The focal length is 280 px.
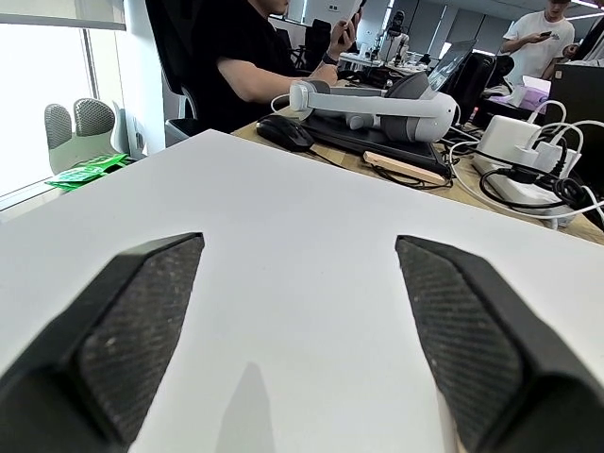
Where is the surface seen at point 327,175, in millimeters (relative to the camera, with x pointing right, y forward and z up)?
(37, 393, 82)

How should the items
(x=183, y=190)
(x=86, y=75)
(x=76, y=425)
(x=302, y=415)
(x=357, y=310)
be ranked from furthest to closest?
(x=86, y=75), (x=183, y=190), (x=357, y=310), (x=302, y=415), (x=76, y=425)

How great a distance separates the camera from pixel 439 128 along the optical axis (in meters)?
0.481

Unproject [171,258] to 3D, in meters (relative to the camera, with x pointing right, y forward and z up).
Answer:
(-0.034, 0.076, -0.006)

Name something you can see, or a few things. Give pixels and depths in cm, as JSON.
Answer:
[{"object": "white headset", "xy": [377, 99], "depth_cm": 47.9}]

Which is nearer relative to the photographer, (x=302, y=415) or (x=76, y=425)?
(x=76, y=425)

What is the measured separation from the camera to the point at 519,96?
971 mm

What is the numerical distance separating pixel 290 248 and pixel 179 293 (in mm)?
168

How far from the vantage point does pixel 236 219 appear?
0.268m

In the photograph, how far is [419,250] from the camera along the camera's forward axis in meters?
0.082

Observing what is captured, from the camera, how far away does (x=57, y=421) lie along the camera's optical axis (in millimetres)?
47

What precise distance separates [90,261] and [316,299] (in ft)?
0.513

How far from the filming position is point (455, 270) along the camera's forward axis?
0.215ft

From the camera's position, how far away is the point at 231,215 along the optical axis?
27.0 cm

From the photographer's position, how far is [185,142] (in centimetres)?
39.5

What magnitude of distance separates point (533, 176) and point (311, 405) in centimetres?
50.7

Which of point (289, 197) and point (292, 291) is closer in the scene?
point (292, 291)

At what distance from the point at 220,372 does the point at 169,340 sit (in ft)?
0.282
